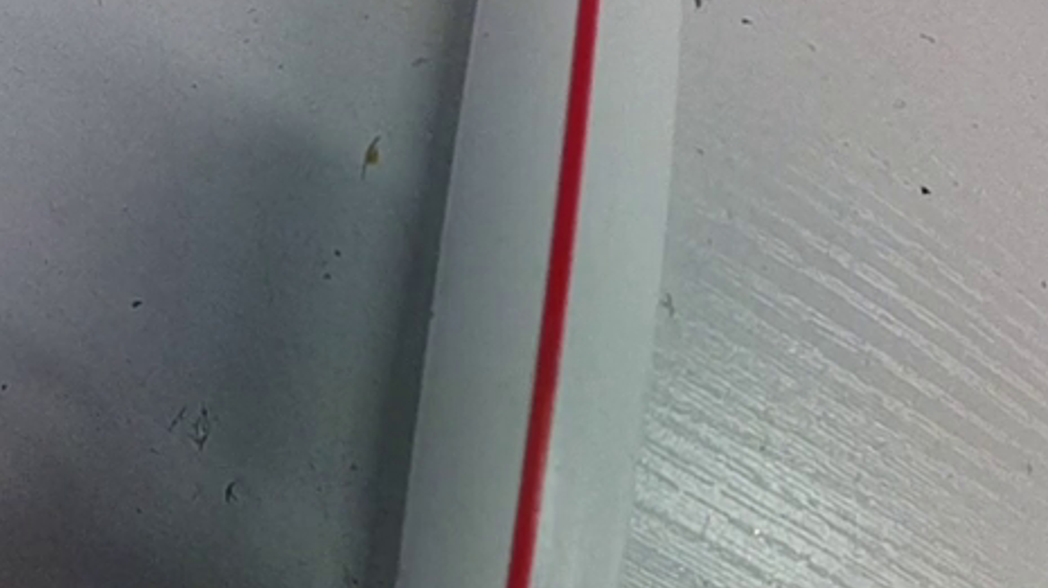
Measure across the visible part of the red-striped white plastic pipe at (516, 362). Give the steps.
Actual span ≈ 2.6 cm
Opposite edges: (429, 351), (643, 380)
Span in the image = √((643 - 429)² + (380 - 351)²) = 216 px
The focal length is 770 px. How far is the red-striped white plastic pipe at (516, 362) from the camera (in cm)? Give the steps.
Depth = focal length × actual span / span in the image = 770 × 2.6 / 216 = 9.3 cm
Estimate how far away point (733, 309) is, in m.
0.097
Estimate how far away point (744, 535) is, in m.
0.095
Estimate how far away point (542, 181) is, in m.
0.089
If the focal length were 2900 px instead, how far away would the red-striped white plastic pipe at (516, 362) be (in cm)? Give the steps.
Depth = focal length × actual span / span in the image = 2900 × 2.6 / 216 = 34.9 cm
